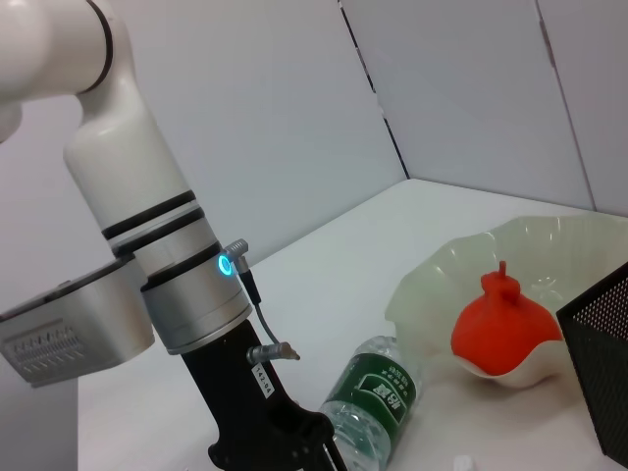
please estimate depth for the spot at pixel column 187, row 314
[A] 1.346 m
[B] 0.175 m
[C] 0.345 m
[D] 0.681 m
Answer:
[C] 0.345 m
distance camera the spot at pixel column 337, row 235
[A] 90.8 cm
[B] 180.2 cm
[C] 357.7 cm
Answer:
[A] 90.8 cm
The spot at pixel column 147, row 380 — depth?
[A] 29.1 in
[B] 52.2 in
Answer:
[A] 29.1 in
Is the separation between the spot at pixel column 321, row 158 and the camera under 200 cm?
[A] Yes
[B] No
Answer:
[A] Yes
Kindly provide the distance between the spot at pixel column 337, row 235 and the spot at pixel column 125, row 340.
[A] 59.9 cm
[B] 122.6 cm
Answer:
[A] 59.9 cm
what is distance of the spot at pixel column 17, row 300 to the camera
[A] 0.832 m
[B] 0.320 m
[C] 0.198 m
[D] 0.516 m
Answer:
[A] 0.832 m
